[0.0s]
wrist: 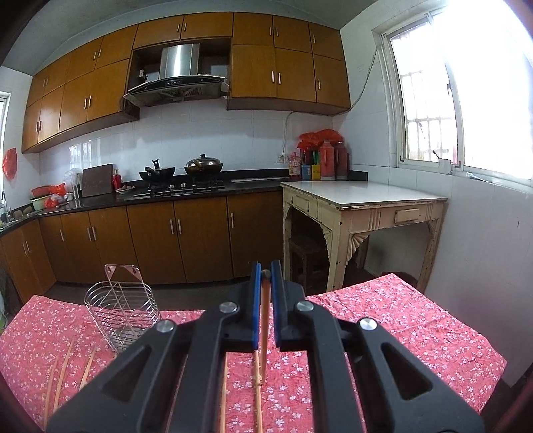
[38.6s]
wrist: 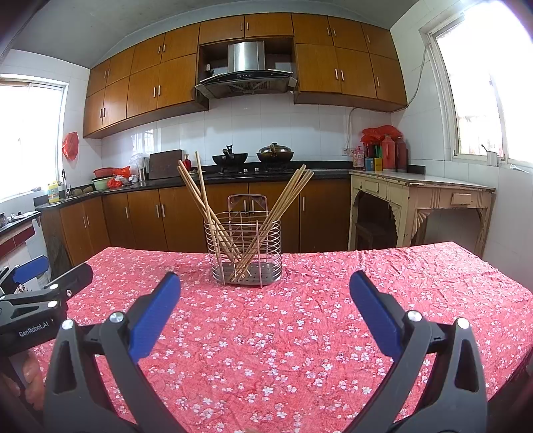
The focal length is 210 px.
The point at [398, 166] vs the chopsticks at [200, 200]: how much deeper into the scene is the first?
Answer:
about 47.9 inches
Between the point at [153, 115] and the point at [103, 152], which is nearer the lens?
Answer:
the point at [153, 115]
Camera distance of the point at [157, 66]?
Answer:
about 55.7 inches
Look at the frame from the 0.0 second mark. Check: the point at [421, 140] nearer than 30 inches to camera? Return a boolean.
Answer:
false
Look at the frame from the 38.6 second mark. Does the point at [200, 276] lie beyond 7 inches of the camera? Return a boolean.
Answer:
true
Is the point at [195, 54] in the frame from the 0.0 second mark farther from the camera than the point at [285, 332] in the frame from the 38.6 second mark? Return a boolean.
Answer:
true
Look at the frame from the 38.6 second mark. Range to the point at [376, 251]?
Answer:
about 20.3 inches
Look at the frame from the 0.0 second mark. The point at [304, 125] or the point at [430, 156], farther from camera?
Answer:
the point at [304, 125]
